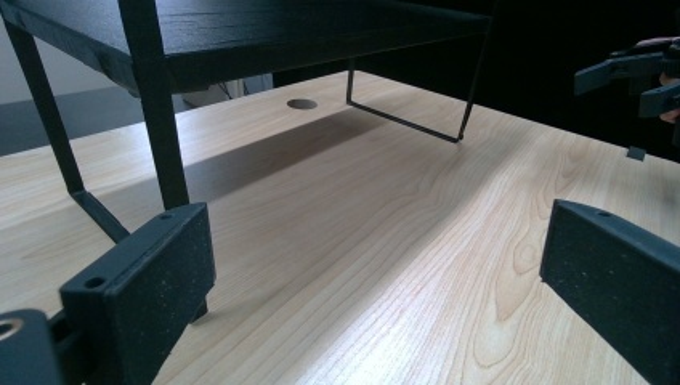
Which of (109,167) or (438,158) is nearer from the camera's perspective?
(109,167)

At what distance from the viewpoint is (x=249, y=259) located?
301 mm

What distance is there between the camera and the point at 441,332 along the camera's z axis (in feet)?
0.825

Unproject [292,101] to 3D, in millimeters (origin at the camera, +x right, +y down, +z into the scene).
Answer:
(-91, -175, 667)

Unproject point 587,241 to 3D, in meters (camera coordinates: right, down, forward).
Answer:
(0.059, 0.011, 0.082)

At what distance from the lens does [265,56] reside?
0.204m

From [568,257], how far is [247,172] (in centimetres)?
38.3

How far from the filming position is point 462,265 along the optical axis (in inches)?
12.33

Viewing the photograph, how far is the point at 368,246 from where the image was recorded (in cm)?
32.7

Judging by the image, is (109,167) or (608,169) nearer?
(109,167)

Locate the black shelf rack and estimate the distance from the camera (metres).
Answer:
(162,130), 0.167 metres

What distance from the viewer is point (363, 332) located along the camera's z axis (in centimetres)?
24.7

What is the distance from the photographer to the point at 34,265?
274mm

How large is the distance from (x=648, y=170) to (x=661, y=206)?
0.395ft

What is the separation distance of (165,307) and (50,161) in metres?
0.467

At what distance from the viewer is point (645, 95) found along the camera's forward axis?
402mm

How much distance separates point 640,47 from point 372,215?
0.481 m

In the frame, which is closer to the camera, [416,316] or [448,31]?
[416,316]
